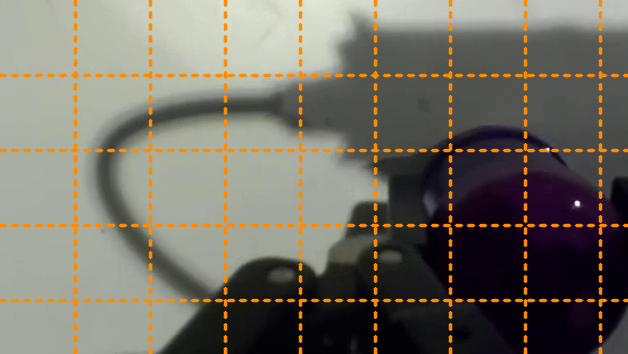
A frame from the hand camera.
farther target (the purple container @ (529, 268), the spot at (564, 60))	The spot at (564, 60)
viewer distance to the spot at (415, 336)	9.7 cm
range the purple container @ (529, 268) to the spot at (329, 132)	8.1 cm
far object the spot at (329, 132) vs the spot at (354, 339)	The spot at (329, 132)
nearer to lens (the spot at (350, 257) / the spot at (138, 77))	The spot at (350, 257)
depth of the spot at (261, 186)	21.2 cm
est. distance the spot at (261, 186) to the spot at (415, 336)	12.0 cm
